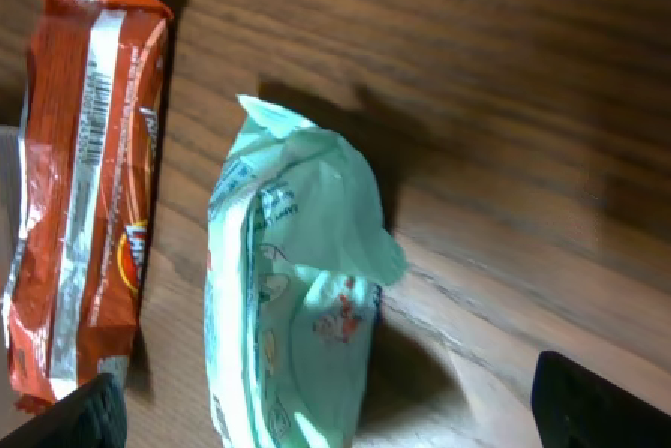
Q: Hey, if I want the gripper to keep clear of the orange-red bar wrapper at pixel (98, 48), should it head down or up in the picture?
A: Down
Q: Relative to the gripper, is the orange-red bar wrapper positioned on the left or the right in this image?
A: Left
